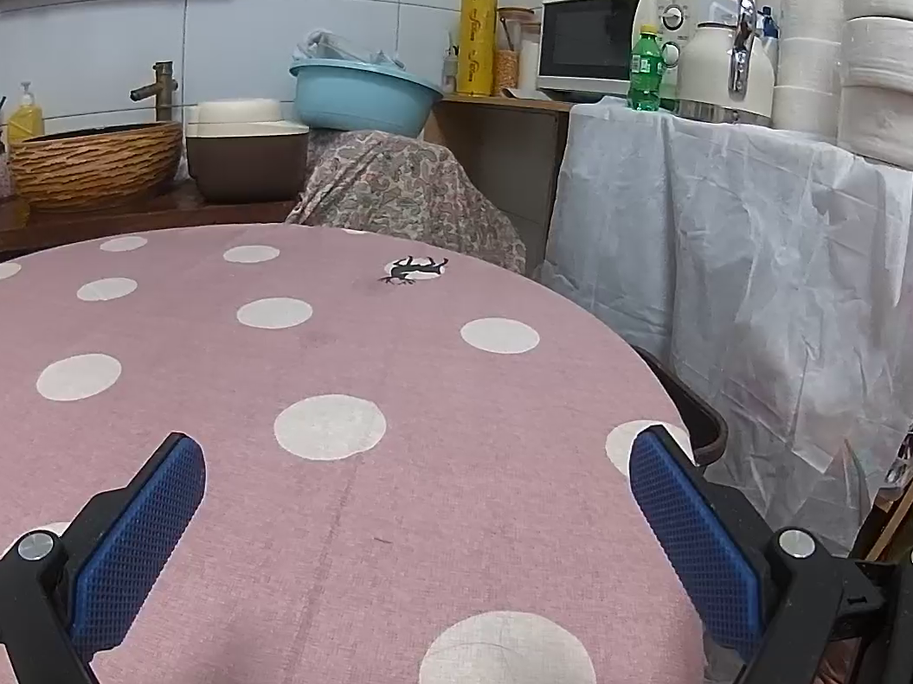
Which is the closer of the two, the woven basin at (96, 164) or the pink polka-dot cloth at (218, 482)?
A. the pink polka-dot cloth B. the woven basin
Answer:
A.
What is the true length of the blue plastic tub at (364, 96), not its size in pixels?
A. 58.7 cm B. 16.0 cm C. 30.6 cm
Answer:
C.
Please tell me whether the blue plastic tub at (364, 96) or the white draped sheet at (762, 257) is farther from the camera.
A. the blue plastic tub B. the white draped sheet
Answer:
A.
